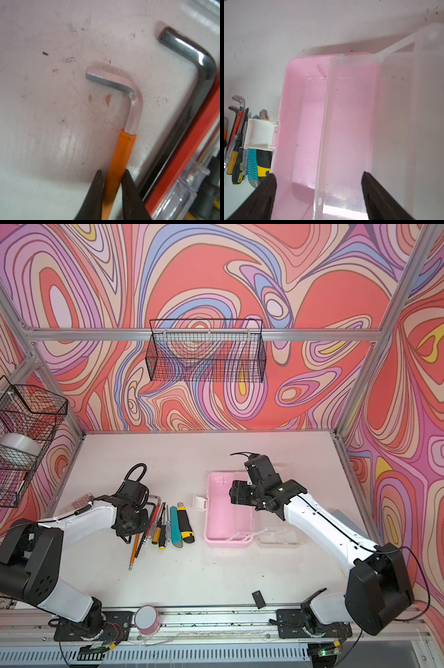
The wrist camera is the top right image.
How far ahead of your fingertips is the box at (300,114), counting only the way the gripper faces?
About 18.1 centimeters.

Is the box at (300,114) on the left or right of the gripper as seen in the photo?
Left.

